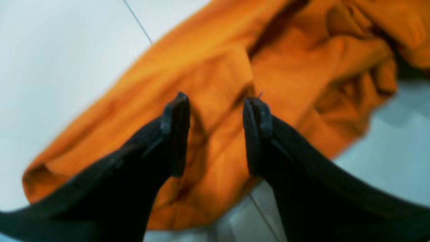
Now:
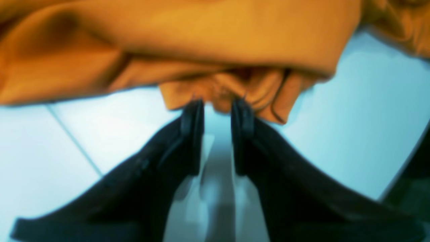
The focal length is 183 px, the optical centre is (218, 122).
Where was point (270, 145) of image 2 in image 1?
on the gripper
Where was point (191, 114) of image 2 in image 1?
on the gripper
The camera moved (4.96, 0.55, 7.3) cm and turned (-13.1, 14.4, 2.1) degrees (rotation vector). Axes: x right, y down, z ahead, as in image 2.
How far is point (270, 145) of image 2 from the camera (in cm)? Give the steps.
Match in image 1: it moves with the camera, so can't triangulate
Depth ≈ 7.4 cm
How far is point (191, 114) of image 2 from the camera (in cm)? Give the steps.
Match in image 1: it moves with the camera, so can't triangulate
Depth ≈ 8.6 cm
